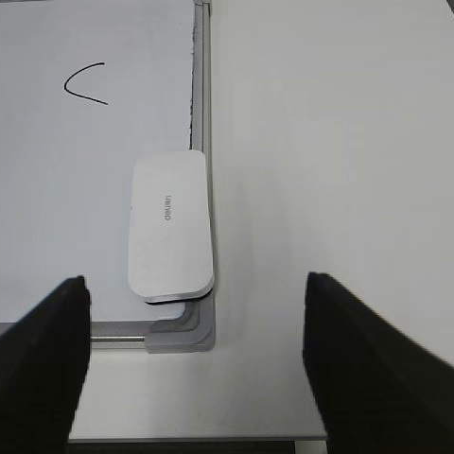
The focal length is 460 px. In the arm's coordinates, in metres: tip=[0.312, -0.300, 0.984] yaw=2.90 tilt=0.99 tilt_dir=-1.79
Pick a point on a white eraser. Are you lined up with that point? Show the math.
White eraser: pixel (169, 238)
Spot straight below the gripper: (202, 425)
Gap right in the image ≈ -0.020 m
Gap up in the image ≈ 0.116 m
Image right, in the arm's axes = (cos(yaw), sin(yaw)) = (cos(2.90), sin(2.90)) = (-0.971, 0.239)
Image up, in the arm's axes = (-sin(yaw), cos(yaw)) = (-0.239, -0.971)
Move = gap right × image right + gap up × image up = -0.020 × (-0.971, 0.239) + 0.116 × (-0.239, -0.971) = (-0.008, -0.117) m
Goal = tip + move = (0.312, -0.300) + (-0.008, -0.117) = (0.304, -0.417) m
Distance to move = √((-0.008)² + (-0.117)²) = 0.117 m
Lined up (within 0.02 m)? 0.117 ≥ 0.02, so no
